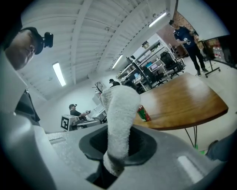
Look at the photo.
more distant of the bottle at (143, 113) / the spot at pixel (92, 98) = spot at pixel (92, 98)
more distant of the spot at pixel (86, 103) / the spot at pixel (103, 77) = spot at pixel (103, 77)
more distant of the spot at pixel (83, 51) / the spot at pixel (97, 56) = spot at pixel (97, 56)
